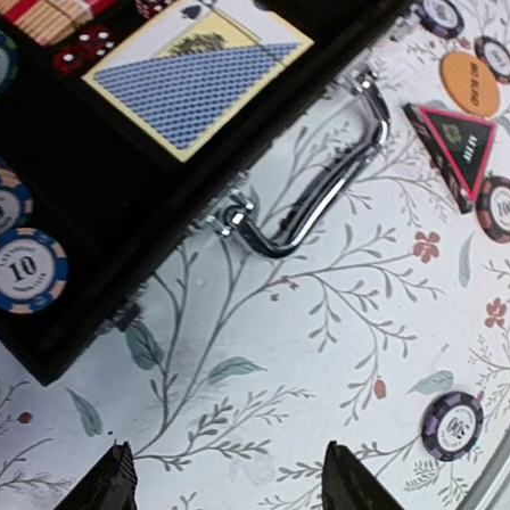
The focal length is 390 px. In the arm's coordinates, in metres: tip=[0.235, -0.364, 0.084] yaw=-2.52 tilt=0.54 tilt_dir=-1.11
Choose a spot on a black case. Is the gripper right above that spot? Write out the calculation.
Black case: at (115, 198)
Going straight down, the gripper lands at: (213, 395)
Error right in the picture ~ -0.044 m
Error up in the picture ~ 0.089 m
Picture right, in the arm's axes = (cos(yaw), sin(yaw)) = (cos(-2.52), sin(-2.52)) = (-0.813, -0.582)
Picture up, in the arm's axes = (-sin(yaw), cos(yaw)) = (0.582, -0.813)
Move = error right * picture right + error up * picture up = -0.044 * (-0.813, -0.582) + 0.089 * (0.582, -0.813) = (0.088, -0.047) m
Goal = tip + move = (0.235, -0.364) + (0.088, -0.047) = (0.323, -0.411) m
Length of the move = sqrt(0.088**2 + (-0.047)**2) = 0.100 m
Lined up (within 0.02 m)? 0.100 >= 0.02, so no
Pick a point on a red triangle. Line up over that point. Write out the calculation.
Red triangle: at (473, 188)
Going straight down, the gripper lands at: (213, 395)
Error right in the picture ~ 0.140 m
Error up in the picture ~ 0.103 m
Picture right, in the arm's axes = (cos(yaw), sin(yaw)) = (cos(-2.52), sin(-2.52)) = (-0.813, -0.582)
Picture up, in the arm's axes = (-sin(yaw), cos(yaw)) = (0.582, -0.813)
Move = error right * picture right + error up * picture up = 0.140 * (-0.813, -0.582) + 0.103 * (0.582, -0.813) = (-0.054, -0.165) m
Goal = tip + move = (0.235, -0.364) + (-0.054, -0.165) = (0.181, -0.529) m
Length of the move = sqrt((-0.054)**2 + (-0.165)**2) = 0.174 m
Already lined up (within 0.02 m)? 0.174 >= 0.02, so no
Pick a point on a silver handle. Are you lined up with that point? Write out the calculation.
Silver handle: at (237, 219)
Going straight down, the gripper lands at: (213, 395)
Error right in the picture ~ 0.009 m
Error up in the picture ~ 0.076 m
Picture right, in the arm's axes = (cos(yaw), sin(yaw)) = (cos(-2.52), sin(-2.52)) = (-0.813, -0.582)
Picture up, in the arm's axes = (-sin(yaw), cos(yaw)) = (0.582, -0.813)
Move = error right * picture right + error up * picture up = 0.009 * (-0.813, -0.582) + 0.076 * (0.582, -0.813) = (0.037, -0.067) m
Goal = tip + move = (0.235, -0.364) + (0.037, -0.067) = (0.272, -0.431) m
Length of the move = sqrt(0.037**2 + (-0.067)**2) = 0.077 m
Lined up (within 0.02 m)? 0.077 >= 0.02, so no
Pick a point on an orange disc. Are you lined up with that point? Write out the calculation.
Orange disc: at (467, 79)
Going straight down, the gripper lands at: (213, 395)
Error right in the picture ~ 0.160 m
Error up in the picture ~ 0.180 m
Picture right, in the arm's axes = (cos(yaw), sin(yaw)) = (cos(-2.52), sin(-2.52)) = (-0.813, -0.582)
Picture up, in the arm's axes = (-sin(yaw), cos(yaw)) = (0.582, -0.813)
Move = error right * picture right + error up * picture up = 0.160 * (-0.813, -0.582) + 0.180 * (0.582, -0.813) = (-0.025, -0.239) m
Goal = tip + move = (0.235, -0.364) + (-0.025, -0.239) = (0.210, -0.603) m
Length of the move = sqrt((-0.025)**2 + (-0.239)**2) = 0.240 m
Lined up (within 0.02 m)? 0.240 >= 0.02, so no
